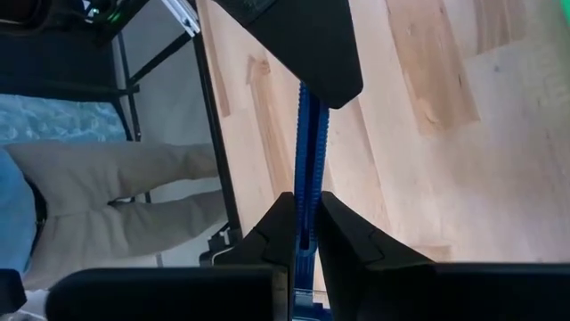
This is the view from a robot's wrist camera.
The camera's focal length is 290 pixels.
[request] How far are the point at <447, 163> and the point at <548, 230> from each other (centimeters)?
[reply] 7.7
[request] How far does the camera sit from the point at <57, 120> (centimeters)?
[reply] 182.8
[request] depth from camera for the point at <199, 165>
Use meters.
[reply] 1.213
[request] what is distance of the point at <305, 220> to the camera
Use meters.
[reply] 0.100
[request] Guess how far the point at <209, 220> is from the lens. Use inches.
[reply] 44.9
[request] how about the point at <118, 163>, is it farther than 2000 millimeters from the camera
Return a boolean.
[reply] false
